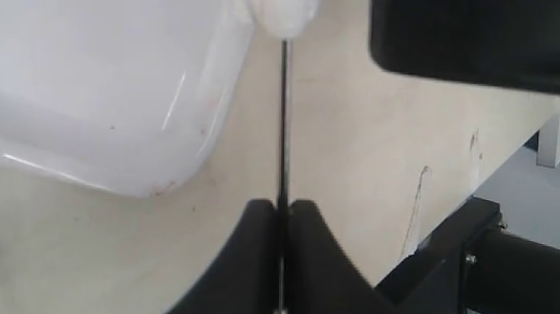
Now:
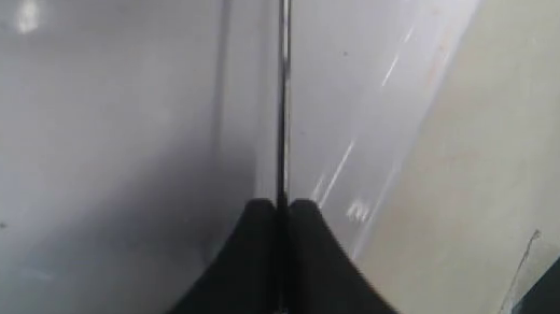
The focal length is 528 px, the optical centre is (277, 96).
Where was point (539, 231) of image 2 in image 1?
[428, 168]
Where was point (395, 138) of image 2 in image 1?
[241, 46]
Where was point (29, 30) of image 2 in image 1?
out of view
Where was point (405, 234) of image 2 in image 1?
[276, 139]
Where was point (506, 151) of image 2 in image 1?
[366, 82]
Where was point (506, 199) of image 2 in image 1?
[380, 128]
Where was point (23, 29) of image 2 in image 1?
out of view
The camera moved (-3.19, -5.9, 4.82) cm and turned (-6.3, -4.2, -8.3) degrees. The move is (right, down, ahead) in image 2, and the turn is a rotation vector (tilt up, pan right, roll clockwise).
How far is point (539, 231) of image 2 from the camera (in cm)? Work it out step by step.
Match in image 1: (428, 168)
Lens distortion: small
Without the rotation = (428, 168) rotated by (6.3, 4.2, 8.3) degrees = (461, 135)
Shift in y = 135 - 231 = -96 px
Pixels from centre = 135 - 96 = 39 px
Depth = (focal length × move down - pixels from centre × move ahead) / shift = (528 × (-5.9) - 39 × 4.82) / (-96) = (-3115.2 - 187.98) / (-96) = -3303.18 / (-96) = 34.4 cm
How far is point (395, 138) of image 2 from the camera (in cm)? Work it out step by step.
Match in image 1: (241, 46)
Lens distortion: small
Without the rotation = (241, 46) rotated by (6.3, 4.2, 8.3) degrees = (291, -15)
Shift in y = -15 - 138 = -153 px
Pixels from centre = -15 - 96 = -111 px
Depth = (focal length × move down - pixels from centre × move ahead) / shift = (528 × (-5.9) - (-111) × 4.82) / (-153) = (-3115.2 - (-535.02)) / (-153) = -2580.18 / (-153) = 16.9 cm
